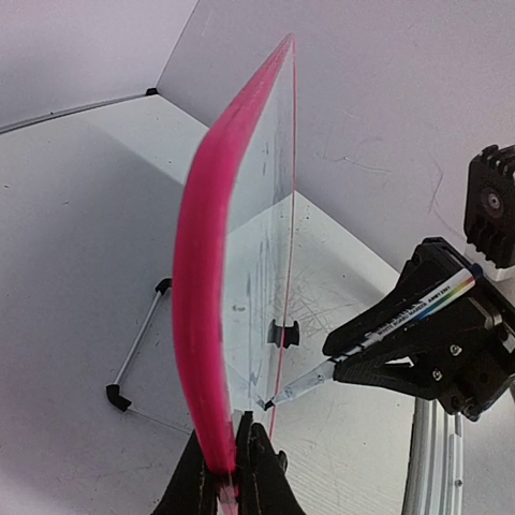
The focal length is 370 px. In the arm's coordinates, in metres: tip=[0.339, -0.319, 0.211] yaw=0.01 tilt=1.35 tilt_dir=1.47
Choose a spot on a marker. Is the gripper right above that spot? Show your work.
Marker: at (462, 281)
Going straight down, the gripper lands at: (107, 513)
Gap right in the image ≈ 0.114 m
Gap up in the image ≈ 0.075 m
Image right, in the arm's axes = (cos(yaw), sin(yaw)) = (cos(0.01), sin(0.01)) = (1.000, 0.010)
Image up, in the arm's axes = (-sin(yaw), cos(yaw)) = (-0.010, 1.000)
Move = gap right × image right + gap up × image up = 0.114 × (1.000, 0.010) + 0.075 × (-0.010, 1.000) = (0.113, 0.076) m
New position = tip + move = (0.339, -0.319) + (0.113, 0.076) = (0.452, -0.243) m
Length of the move = √(0.113² + 0.076²) = 0.136 m
Lined up (within 0.02 m)? 0.136 ≥ 0.02, so no
